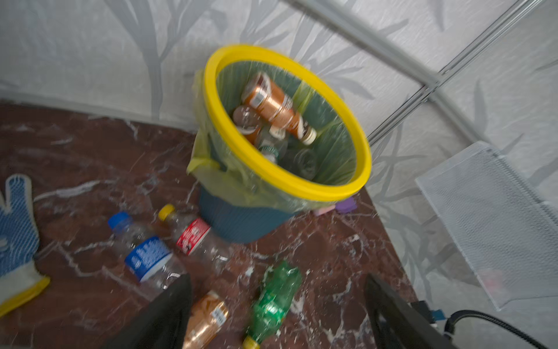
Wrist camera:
Would the blue-labelled bottle at (155, 265) have to move leftward in the picture to reach its centre?
(1) no (2) yes
Answer: 1
If the blue-labelled bottle at (155, 265) tows the green bottle at (270, 309) behind it, which way is the pair heading in the image, left or right?
(1) left (2) right
Answer: 1
Sliding a ruler held flat across the picture from its top edge downward, which of the brown bottle at (264, 96) or the green bottle at (270, 309) does the ruler reach first?
(1) the green bottle (2) the brown bottle
Answer: 2
